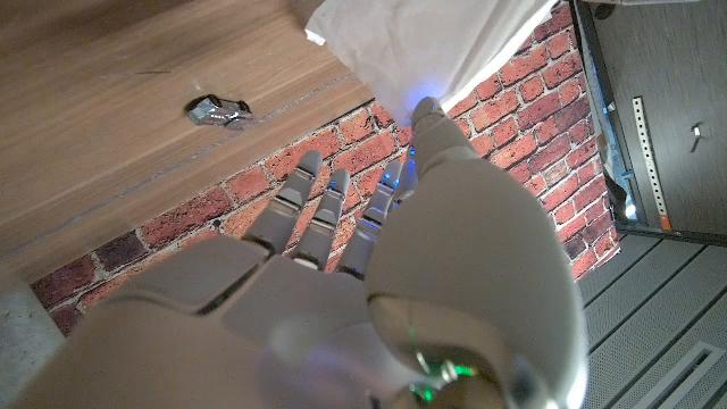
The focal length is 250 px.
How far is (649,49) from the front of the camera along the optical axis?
1384 millimetres

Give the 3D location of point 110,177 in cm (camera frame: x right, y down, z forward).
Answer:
(-27.4, -3.5, 26.8)

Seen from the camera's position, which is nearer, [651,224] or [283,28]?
[283,28]

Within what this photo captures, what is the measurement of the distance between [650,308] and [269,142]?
2.031 m

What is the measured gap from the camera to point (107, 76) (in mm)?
148

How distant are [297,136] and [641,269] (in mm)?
2204

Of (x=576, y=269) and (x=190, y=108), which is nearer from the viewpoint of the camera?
(x=190, y=108)

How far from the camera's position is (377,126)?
26.45 inches

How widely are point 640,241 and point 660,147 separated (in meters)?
0.614

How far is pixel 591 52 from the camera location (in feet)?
5.223

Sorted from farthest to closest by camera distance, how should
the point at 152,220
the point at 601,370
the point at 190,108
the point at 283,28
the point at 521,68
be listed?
1. the point at 601,370
2. the point at 521,68
3. the point at 152,220
4. the point at 190,108
5. the point at 283,28

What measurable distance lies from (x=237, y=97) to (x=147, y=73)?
0.100 m

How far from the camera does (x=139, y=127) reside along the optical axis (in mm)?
213

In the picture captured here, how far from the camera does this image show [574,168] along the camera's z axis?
34.52 inches

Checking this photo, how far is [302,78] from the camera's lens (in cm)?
30.4

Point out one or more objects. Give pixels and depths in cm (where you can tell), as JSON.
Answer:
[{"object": "tissue", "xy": [420, 46]}, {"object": "small silver toy car", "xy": [219, 110], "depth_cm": 23.3}]

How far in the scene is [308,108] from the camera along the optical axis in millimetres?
422

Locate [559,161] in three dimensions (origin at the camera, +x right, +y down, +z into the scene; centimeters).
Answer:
(64.9, -16.1, 85.5)
